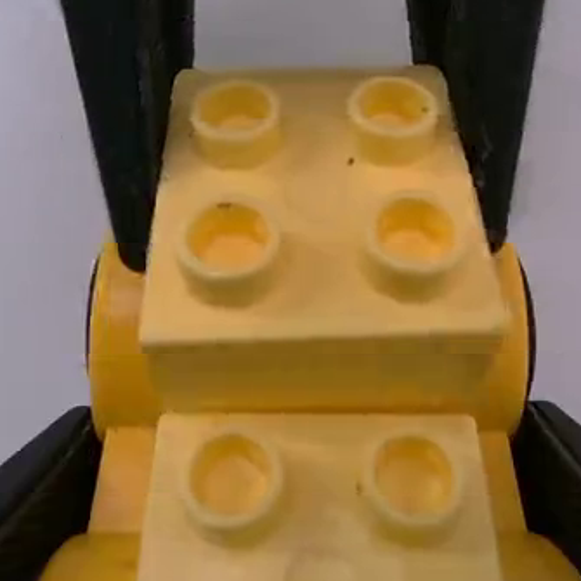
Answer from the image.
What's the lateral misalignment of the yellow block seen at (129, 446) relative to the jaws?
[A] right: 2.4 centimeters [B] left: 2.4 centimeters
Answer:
B
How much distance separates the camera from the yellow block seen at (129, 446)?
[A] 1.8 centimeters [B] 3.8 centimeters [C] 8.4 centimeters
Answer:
C
